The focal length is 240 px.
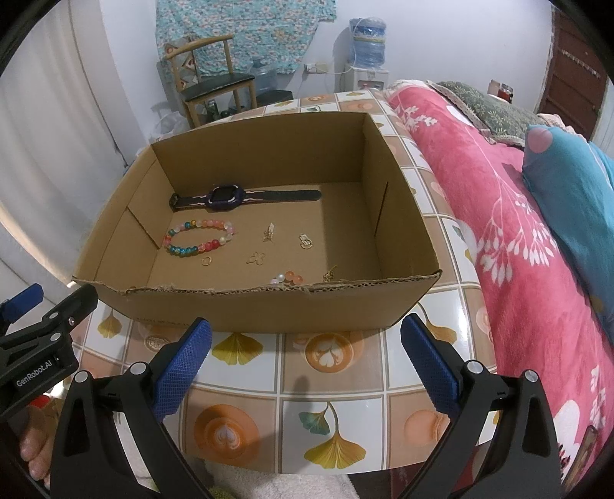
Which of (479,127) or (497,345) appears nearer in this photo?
(497,345)

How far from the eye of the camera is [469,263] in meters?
0.232

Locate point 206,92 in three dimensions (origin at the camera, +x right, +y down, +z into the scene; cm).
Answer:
(-49.3, -81.9, 91.6)

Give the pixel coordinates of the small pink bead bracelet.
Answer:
[289, 277]

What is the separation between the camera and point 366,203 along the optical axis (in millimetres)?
298

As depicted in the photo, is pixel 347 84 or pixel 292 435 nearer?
pixel 292 435

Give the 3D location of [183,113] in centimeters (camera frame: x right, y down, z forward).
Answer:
(-88.3, -103.1, 133.6)

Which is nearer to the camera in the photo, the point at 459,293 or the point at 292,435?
the point at 292,435

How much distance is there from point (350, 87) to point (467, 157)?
144.6 centimetres

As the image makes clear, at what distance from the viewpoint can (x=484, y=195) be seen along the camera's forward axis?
10.68 inches

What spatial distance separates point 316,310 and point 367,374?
0.310 ft

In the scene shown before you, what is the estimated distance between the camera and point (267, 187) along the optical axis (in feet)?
1.082

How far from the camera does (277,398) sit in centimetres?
18.4

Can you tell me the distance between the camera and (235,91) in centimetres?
123.3

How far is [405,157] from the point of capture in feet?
1.104

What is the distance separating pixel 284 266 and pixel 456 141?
39.1cm

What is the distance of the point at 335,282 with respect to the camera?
244 mm

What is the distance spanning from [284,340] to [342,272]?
0.093 m
